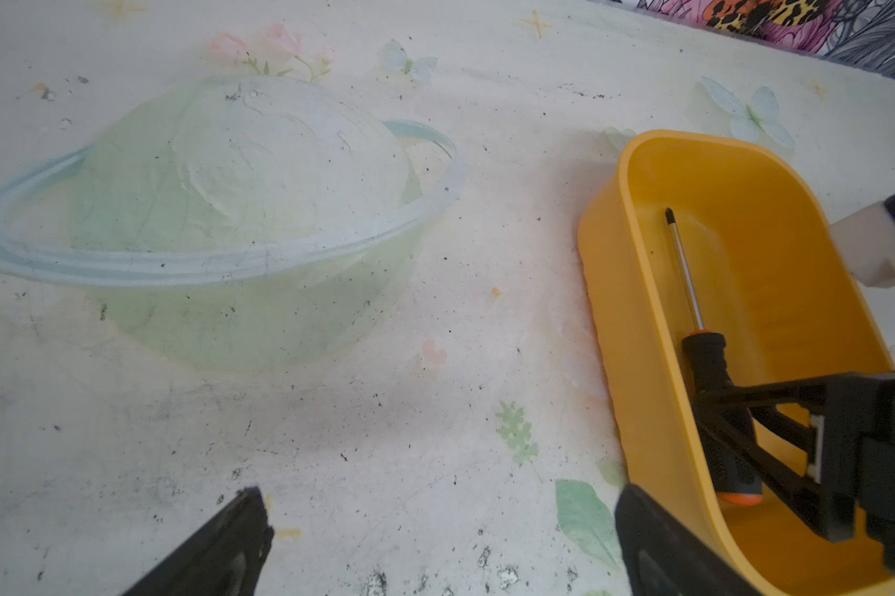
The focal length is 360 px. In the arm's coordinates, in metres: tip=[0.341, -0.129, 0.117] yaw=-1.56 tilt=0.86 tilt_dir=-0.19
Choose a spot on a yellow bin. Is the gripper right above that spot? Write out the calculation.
Yellow bin: at (779, 296)
Spot straight below the gripper: (398, 487)
Gap right in the image ≈ 0.282 m
Gap up in the image ≈ 0.118 m
Image right, in the arm's axes = (cos(yaw), sin(yaw)) = (cos(-1.56), sin(-1.56)) = (0.011, -1.000)
Image up, in the arm's axes = (-sin(yaw), cos(yaw)) = (1.000, 0.011)
Move = gap right × image right + gap up × image up = 0.282 × (0.011, -1.000) + 0.118 × (1.000, 0.011) = (0.121, -0.281) m
New position = tip + move = (0.341, -0.129) + (0.121, -0.281) = (0.462, -0.410) m
Distance to move = √(0.121² + (-0.281)²) = 0.306 m
Lined up (within 0.02 m)? 0.306 ≥ 0.02, so no
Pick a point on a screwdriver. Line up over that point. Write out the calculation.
Screwdriver: at (736, 481)
Spot straight below the gripper: (398, 487)
Gap right in the image ≈ 0.203 m
Gap up in the image ≈ -0.001 m
Image right, in the arm's axes = (cos(yaw), sin(yaw)) = (cos(-1.56), sin(-1.56)) = (0.011, -1.000)
Image up, in the arm's axes = (-sin(yaw), cos(yaw)) = (1.000, 0.011)
Move = gap right × image right + gap up × image up = 0.203 × (0.011, -1.000) + (-0.001) × (1.000, 0.011) = (0.001, -0.203) m
New position = tip + move = (0.341, -0.129) + (0.001, -0.203) = (0.342, -0.332) m
Distance to move = √(0.001² + (-0.203)²) = 0.203 m
Lined up before the move (within 0.02 m)? 0.203 ≥ 0.02, so no
